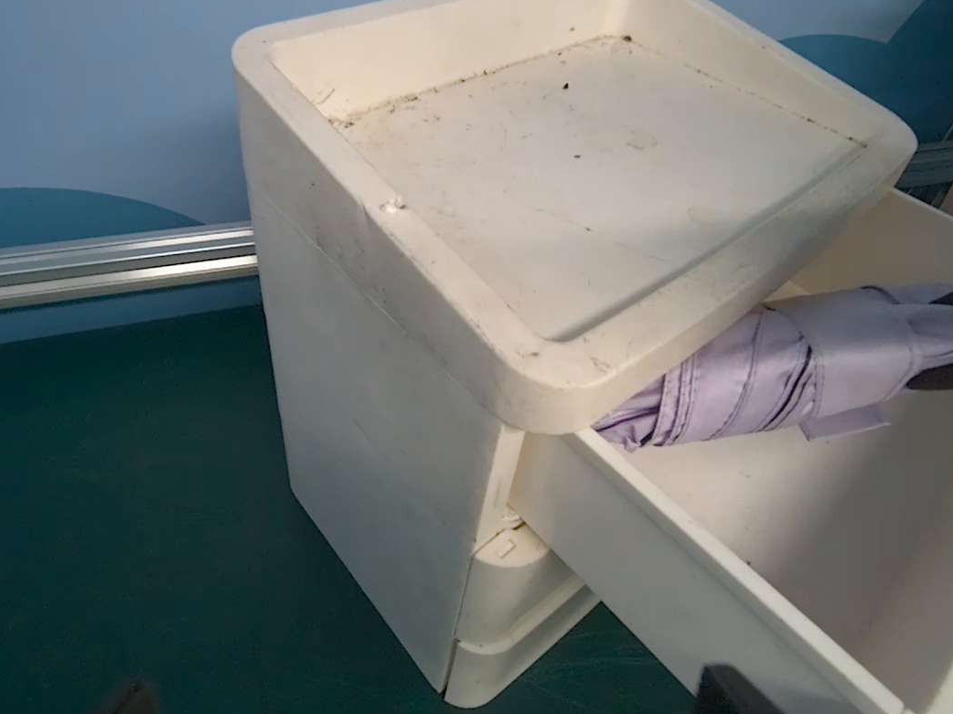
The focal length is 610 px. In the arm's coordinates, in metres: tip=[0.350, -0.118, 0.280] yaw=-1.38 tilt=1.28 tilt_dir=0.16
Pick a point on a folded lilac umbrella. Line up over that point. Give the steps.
Folded lilac umbrella: at (787, 370)
Spot straight below the gripper: below the picture
Offset right in the picture ≈ 0.130 m
Offset up in the picture ≈ 0.112 m
Picture right, in the arm's axes = (cos(yaw), sin(yaw)) = (cos(-1.38), sin(-1.38)) = (0.190, -0.982)
Picture up, in the arm's axes = (-sin(yaw), cos(yaw)) = (0.982, 0.190)
Move = offset right × picture right + offset up × picture up = 0.130 × (0.190, -0.982) + 0.112 × (0.982, 0.190) = (0.135, -0.106) m
Target = tip + move = (0.350, -0.118) + (0.135, -0.106) = (0.485, -0.224) m
Distance to move = √(0.135² + (-0.106)²) = 0.172 m
Lined up before the move (within 0.02 m)? 0.172 ≥ 0.02, so no
